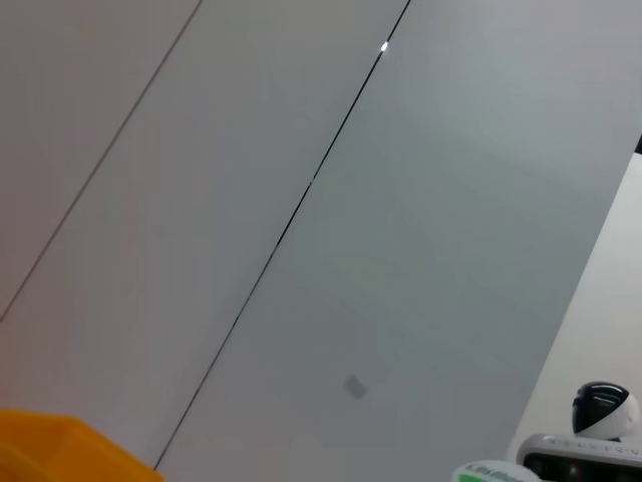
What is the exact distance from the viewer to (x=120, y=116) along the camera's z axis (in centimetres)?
53.1

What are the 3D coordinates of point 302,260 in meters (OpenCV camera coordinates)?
(-0.017, 0.024, 0.887)

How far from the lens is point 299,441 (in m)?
0.809

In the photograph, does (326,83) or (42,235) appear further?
(326,83)

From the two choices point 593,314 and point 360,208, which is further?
point 593,314

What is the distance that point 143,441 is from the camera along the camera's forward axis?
784 mm

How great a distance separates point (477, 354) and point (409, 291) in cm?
12.1

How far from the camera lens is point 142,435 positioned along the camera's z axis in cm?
77.8

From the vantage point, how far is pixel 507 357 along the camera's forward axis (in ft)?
2.593

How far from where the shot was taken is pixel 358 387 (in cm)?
81.5

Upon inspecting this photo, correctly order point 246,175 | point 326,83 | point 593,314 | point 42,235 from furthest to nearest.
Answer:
point 593,314
point 326,83
point 246,175
point 42,235

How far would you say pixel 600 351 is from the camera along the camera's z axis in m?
2.379

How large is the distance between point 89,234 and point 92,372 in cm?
16.5

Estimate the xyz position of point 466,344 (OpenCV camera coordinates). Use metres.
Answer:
(0.200, 0.132, 0.804)

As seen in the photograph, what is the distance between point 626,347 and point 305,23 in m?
2.138

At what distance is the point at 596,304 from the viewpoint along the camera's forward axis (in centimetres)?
245.4

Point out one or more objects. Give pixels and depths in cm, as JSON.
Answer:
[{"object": "trash can", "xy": [61, 446], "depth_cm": 51.1}]

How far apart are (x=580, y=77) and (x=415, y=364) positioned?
18.60 inches
